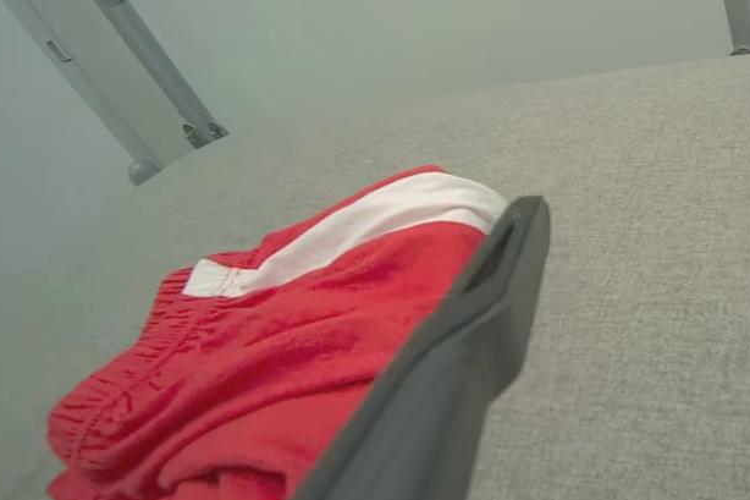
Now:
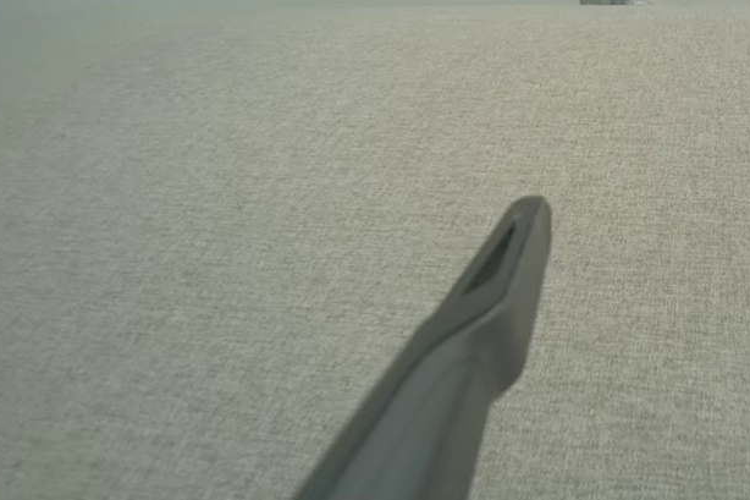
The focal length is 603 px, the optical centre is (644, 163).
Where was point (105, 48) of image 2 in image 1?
[326, 142]
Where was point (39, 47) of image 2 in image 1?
[271, 145]
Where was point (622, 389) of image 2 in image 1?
out of view
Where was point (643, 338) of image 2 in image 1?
out of view
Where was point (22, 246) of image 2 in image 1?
hidden
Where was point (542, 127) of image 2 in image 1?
out of view
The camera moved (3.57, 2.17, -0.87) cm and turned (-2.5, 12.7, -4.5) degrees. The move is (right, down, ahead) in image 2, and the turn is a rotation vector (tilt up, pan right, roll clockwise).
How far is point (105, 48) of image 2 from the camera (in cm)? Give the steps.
Match in image 1: (326, 142)
Lens distortion: too large to triangulate
Depth by eye ≈ 40.6 cm
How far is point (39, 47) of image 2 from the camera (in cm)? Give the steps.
Match in image 1: (271, 145)
Lens distortion: too large to triangulate
Depth by eye ≈ 42.4 cm
